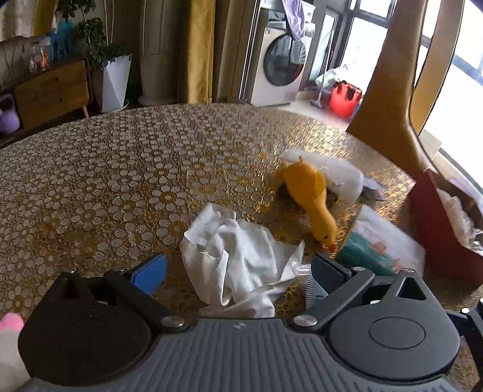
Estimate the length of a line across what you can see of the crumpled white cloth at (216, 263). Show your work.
Real size ≈ 9.4 cm
Edges: (179, 247), (283, 293)
Size in the image = √((283 - 179)² + (293 - 247)²) = 114 px
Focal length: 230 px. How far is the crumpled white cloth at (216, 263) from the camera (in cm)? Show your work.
Depth = focal length × real size / size in the image = 230 × 9.4 / 114 = 19.0 cm
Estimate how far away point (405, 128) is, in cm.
53.3
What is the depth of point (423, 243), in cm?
24.2
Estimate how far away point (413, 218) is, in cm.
28.6
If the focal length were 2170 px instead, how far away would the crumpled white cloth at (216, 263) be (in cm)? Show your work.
Depth = focal length × real size / size in the image = 2170 × 9.4 / 114 = 178.9 cm
